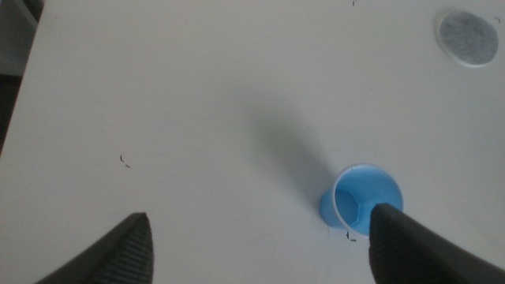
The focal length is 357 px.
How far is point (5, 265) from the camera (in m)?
0.337
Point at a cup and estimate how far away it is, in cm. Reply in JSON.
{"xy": [361, 197], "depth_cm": 39.2}
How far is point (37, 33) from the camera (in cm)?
42.0
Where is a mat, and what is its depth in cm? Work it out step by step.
Location: (468, 36)
Edge pixels: (434, 23), (496, 52)
Size in pixels = √((496 - 434)² + (52 - 23)²) = 68 px
Physical size ≈ 9.8 cm
Depth = focal length · physical size / size in pixels = 357 · 9.8 / 68 = 51.5 cm
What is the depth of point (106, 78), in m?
0.413
